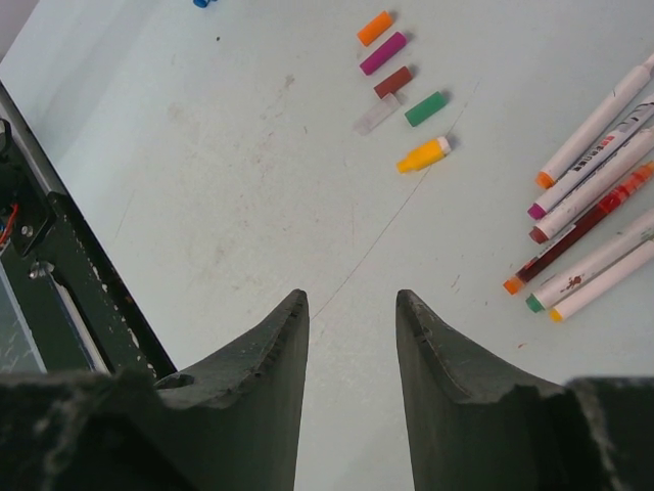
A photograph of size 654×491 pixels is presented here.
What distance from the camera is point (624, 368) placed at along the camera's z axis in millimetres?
244

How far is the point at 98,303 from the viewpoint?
0.482 m

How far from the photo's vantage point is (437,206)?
1.042ft

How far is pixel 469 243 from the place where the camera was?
302 mm

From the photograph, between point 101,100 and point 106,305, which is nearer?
point 106,305

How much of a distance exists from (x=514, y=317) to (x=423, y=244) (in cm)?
8.0

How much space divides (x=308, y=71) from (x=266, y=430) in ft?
1.219

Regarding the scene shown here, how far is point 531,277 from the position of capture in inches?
10.76

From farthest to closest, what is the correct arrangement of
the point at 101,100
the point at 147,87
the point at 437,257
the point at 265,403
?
the point at 101,100 > the point at 147,87 > the point at 437,257 > the point at 265,403

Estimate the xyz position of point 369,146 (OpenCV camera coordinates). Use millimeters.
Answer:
(35, -80, 354)

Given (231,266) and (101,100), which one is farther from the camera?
(101,100)

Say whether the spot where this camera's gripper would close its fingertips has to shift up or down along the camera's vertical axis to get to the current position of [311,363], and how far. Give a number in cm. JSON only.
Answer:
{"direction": "down", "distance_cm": 7.4}

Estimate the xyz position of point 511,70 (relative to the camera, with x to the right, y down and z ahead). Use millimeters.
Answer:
(133, -126, 308)

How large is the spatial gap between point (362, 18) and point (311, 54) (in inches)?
2.16

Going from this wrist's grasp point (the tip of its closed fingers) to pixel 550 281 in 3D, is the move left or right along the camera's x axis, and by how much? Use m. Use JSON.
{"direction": "right", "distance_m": 0.130}

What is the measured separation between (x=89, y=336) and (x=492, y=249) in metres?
0.420

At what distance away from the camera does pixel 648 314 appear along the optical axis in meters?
0.243

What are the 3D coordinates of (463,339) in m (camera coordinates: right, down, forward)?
(0.031, 0.021, 0.098)

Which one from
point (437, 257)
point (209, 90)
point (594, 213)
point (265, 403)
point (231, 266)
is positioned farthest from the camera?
point (209, 90)

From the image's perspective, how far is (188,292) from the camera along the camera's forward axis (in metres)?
0.423

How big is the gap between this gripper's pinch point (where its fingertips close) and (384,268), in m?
0.184

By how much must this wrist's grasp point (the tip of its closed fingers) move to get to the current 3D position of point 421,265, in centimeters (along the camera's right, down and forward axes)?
(6.0, -0.4, 16.7)

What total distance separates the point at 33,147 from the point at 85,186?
0.136 m

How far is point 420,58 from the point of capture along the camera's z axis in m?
0.346

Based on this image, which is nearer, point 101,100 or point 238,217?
point 238,217

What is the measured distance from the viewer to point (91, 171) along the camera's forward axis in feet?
1.755
